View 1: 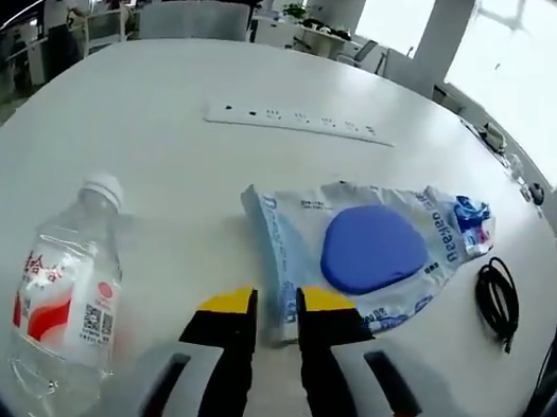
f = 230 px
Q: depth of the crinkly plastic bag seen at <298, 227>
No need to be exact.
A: 16cm.
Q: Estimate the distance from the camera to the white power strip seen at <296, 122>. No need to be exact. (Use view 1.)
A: 29cm.
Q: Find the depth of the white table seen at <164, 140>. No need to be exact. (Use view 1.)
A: 21cm.
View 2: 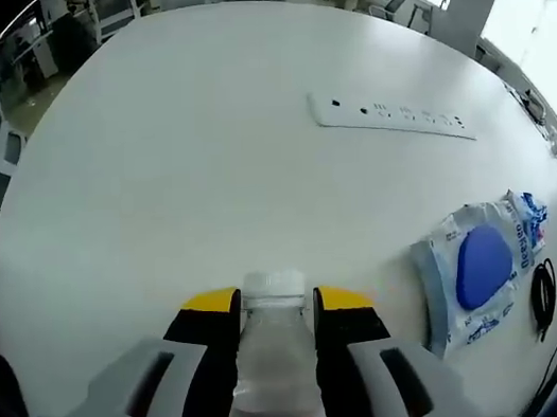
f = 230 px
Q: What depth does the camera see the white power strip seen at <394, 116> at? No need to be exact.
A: 23cm.
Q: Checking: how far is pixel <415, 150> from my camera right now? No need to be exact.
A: 21cm.
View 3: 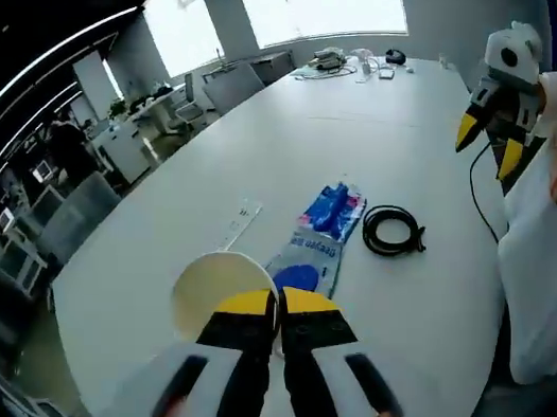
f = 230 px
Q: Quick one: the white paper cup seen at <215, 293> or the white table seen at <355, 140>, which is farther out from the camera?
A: The white table.
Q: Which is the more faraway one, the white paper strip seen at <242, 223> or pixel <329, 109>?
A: Pixel <329, 109>.
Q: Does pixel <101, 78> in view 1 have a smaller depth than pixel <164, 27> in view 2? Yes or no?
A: Yes.
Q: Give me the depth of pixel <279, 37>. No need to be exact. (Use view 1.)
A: 223cm.
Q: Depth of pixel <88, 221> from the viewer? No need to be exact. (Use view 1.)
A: 9cm.
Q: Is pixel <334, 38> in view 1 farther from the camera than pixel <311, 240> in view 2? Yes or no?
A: Yes.
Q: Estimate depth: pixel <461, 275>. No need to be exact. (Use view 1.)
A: 18cm.
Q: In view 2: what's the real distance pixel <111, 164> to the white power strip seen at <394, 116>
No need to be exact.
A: 32cm.
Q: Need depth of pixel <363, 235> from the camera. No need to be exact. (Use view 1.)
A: 17cm.
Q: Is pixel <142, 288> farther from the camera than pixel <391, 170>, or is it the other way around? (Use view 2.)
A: Pixel <391, 170>.
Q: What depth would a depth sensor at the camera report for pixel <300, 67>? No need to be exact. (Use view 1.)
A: 51cm.
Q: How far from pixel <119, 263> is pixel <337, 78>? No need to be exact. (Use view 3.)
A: 133cm.
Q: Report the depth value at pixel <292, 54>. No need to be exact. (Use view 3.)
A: 207cm.
